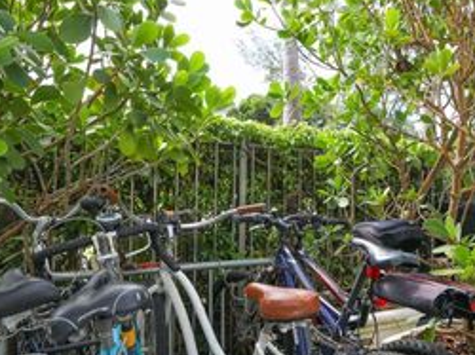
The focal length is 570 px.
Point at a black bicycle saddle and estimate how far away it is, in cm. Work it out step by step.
Pixel: (97, 304)
Edges: (50, 327), (145, 287)
Apparent span = √((145 - 50)² + (327 - 287)²) = 103 px
Actual span ≈ 19.9 cm
Distance from the camera = focal length · actual span / apparent span = 570 · 19.9 / 103 = 110.1 cm
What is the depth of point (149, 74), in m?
1.60
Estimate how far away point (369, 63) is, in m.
2.31
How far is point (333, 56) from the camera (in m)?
2.31
